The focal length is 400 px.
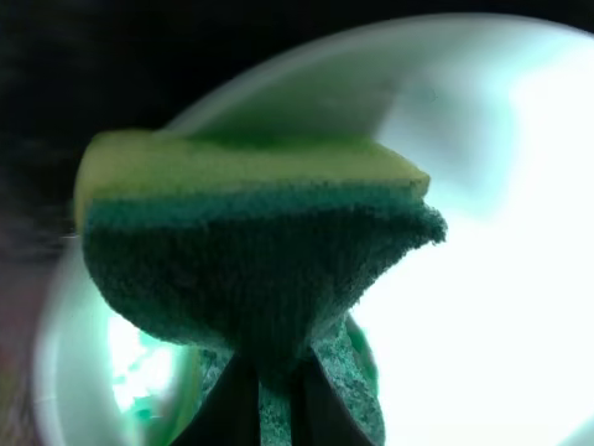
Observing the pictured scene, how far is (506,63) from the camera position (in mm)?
91

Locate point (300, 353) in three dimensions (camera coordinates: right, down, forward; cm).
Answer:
(0.1, 2.6, 8.1)

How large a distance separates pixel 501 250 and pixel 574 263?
0.02m

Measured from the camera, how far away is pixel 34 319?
10.5cm

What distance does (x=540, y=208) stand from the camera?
0.357 ft

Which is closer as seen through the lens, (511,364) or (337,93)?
(337,93)

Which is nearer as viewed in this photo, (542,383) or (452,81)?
(452,81)

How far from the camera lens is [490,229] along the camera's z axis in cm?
11.0

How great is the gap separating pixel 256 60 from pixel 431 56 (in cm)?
3.8

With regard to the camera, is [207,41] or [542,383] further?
[542,383]

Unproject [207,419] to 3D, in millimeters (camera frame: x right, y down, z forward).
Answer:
(-14, 30, 60)

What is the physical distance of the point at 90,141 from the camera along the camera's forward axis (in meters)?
0.09

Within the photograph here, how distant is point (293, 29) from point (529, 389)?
13.2 cm

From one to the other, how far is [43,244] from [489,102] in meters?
0.12

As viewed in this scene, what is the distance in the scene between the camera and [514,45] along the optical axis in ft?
0.29

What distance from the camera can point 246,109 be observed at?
0.289ft

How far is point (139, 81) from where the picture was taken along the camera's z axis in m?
0.09

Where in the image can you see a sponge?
(248, 249)
